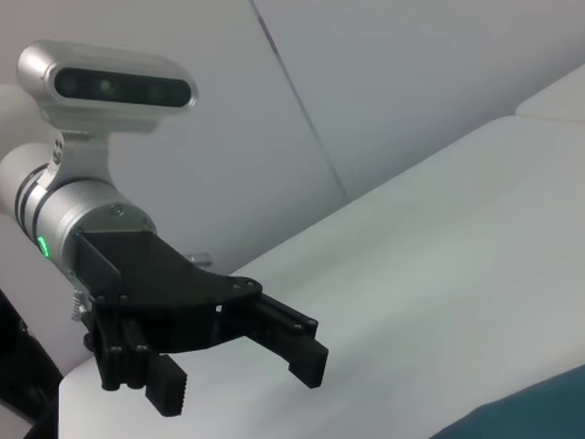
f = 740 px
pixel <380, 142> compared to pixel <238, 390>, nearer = Pixel <238, 390>.
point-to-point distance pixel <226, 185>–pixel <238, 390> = 35.9 centimeters.
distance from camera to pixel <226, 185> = 92.9 centimeters.
